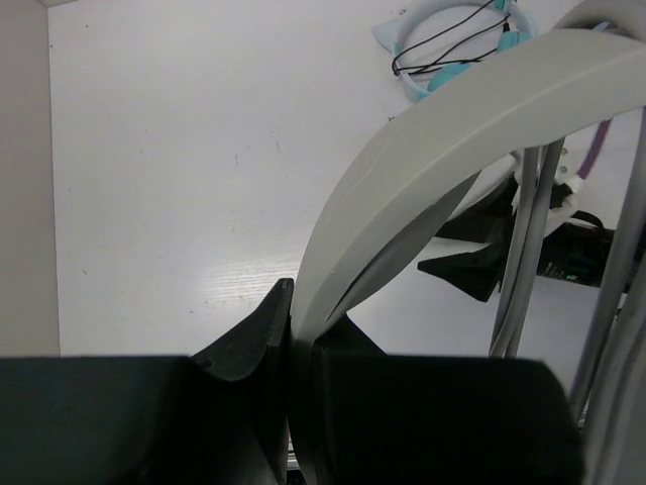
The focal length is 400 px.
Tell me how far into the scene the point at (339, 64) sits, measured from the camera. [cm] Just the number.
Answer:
57.3
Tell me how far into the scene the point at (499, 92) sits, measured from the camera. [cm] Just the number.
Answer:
6.9
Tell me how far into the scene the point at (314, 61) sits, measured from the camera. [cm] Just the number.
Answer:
57.9
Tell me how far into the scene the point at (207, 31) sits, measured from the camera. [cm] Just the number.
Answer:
61.1
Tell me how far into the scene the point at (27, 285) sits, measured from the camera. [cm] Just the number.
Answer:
55.2
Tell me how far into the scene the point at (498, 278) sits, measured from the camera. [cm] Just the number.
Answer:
38.4
